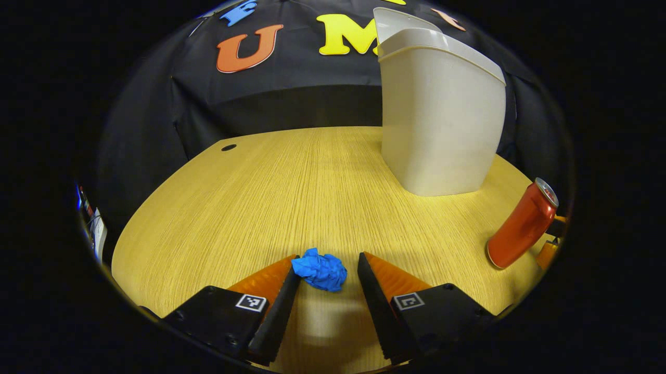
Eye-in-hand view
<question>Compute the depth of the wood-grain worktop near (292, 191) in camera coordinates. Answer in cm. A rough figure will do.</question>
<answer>I'd say 26 centimetres.</answer>
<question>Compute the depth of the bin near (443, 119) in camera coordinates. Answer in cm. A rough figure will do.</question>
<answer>I'd say 14 centimetres.</answer>
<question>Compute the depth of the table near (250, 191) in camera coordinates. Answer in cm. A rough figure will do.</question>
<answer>I'd say 26 centimetres.</answer>
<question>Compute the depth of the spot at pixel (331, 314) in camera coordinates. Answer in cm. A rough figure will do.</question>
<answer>I'd say 11 centimetres.</answer>
